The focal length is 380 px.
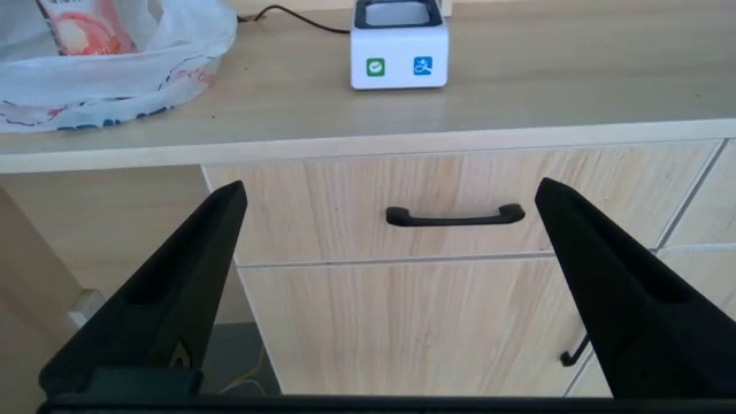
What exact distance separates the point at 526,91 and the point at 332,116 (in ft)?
0.662

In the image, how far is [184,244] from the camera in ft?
0.300

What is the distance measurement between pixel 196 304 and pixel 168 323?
0.013 metres

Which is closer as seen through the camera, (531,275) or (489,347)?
(531,275)

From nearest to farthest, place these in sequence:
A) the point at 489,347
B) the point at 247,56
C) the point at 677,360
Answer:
the point at 677,360
the point at 247,56
the point at 489,347

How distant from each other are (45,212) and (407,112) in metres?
1.005

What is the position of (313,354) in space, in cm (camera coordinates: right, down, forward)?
(-7.5, 21.3, 54.8)

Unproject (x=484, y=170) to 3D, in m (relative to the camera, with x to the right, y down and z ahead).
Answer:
(0.114, -0.037, 0.355)

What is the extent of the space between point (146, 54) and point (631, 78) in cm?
49.8

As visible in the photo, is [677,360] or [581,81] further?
[581,81]

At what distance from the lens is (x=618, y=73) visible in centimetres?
41.5

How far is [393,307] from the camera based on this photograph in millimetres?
498

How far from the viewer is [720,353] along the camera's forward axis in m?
0.066

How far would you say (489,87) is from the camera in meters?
0.387

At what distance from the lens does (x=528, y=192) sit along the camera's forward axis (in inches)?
14.96

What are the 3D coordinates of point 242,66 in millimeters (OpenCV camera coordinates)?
(-148, -173, 448)

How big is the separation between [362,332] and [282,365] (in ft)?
0.462

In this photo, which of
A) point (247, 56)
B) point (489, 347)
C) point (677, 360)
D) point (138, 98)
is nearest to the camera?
point (677, 360)

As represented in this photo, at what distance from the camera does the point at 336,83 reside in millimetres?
405

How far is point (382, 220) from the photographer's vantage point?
1.281 feet

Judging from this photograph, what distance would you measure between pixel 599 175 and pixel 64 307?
1.376 meters

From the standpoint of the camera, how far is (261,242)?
0.398 m

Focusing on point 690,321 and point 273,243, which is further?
point 273,243
